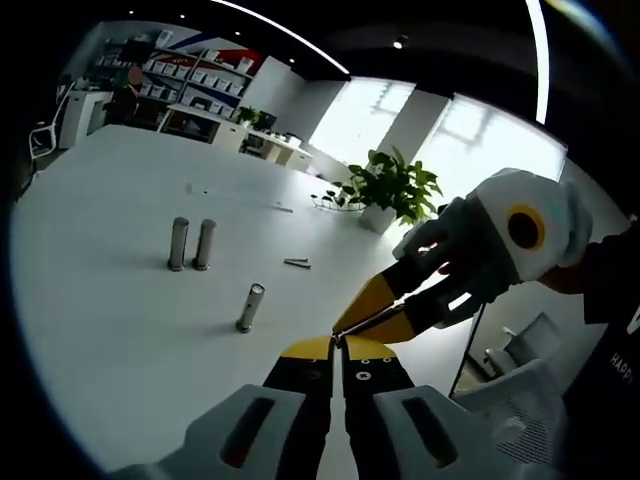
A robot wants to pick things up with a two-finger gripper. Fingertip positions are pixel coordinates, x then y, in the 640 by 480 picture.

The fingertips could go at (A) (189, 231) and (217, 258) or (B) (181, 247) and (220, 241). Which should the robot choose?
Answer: A

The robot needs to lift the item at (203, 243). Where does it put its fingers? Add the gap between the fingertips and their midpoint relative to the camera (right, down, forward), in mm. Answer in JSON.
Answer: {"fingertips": [[189, 240], [219, 247]], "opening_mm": 40, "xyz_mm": [-159, 1, 229]}

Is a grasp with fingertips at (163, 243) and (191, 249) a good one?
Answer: Yes

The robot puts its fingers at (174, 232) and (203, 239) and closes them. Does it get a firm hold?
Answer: No

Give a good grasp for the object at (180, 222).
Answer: [[162, 241], [193, 246]]

